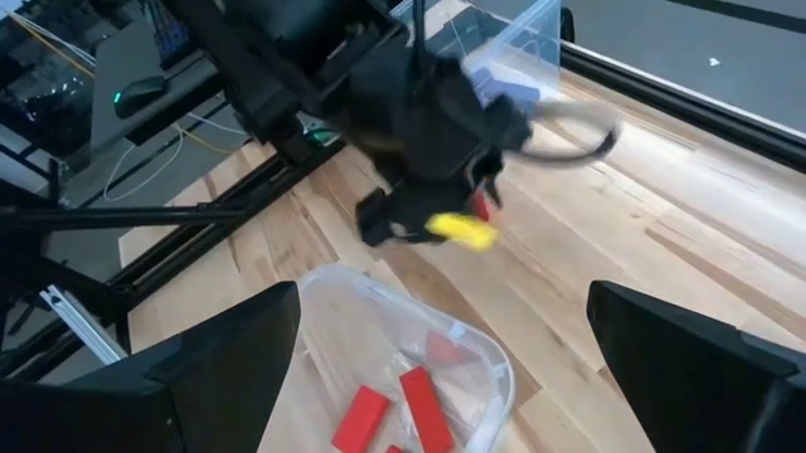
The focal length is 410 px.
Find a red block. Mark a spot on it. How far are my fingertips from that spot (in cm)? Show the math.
Where the fingertips would meet: pixel (450, 296), depth ≈ 10.9 cm
Red block: pixel (362, 419), depth ≈ 38.8 cm
Ahead = object depth − fingertip depth = 38.8 − 10.9 = 27.9 cm
Right of the fingertips ≈ -5.7 cm
Down from the fingertips ≈ 16.5 cm
Straight-line distance = √(ahead² + right² + down²) = √(27.9² + (-5.7)² + 16.5²) = 32.9 cm
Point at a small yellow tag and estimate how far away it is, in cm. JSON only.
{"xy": [462, 228], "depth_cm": 30.9}
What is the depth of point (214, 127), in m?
2.545
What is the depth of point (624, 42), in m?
1.755
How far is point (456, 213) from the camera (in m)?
0.301
